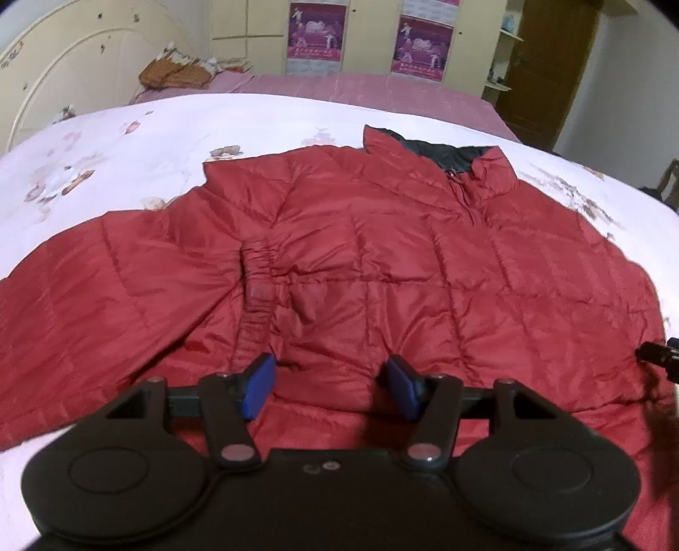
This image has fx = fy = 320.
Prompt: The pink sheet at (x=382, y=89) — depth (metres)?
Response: 1.324 m

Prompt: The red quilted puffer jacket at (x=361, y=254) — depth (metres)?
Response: 0.205 m

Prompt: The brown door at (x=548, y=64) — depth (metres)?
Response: 1.795 m

